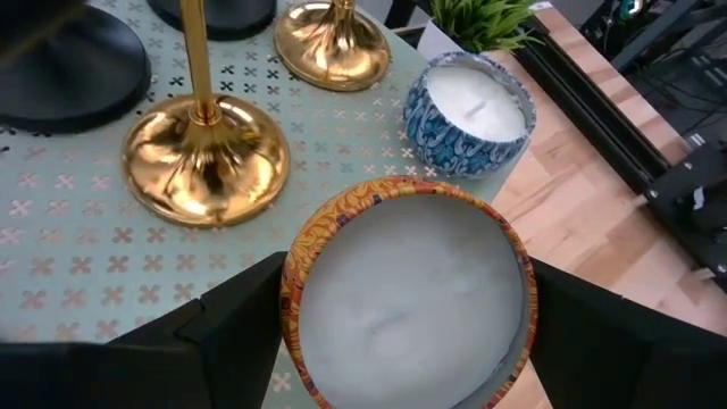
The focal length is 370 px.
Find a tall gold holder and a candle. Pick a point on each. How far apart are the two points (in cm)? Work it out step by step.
Tall gold holder: pixel (206, 160), depth ≈ 15.1 cm
Candle: pixel (478, 106), depth ≈ 18.5 cm
Gap in the image plane ≈ 12.7 cm
Depth gap = 18.5 - 15.1 = 3.4 cm
Total distance = √(gap in the image plane² + depth gap²) = √(12.7² + 3.4²) = 13.1 cm
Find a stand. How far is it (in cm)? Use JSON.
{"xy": [76, 81], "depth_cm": 15.1}
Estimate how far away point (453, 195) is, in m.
0.084
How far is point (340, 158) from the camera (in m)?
0.189
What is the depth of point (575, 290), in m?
0.077
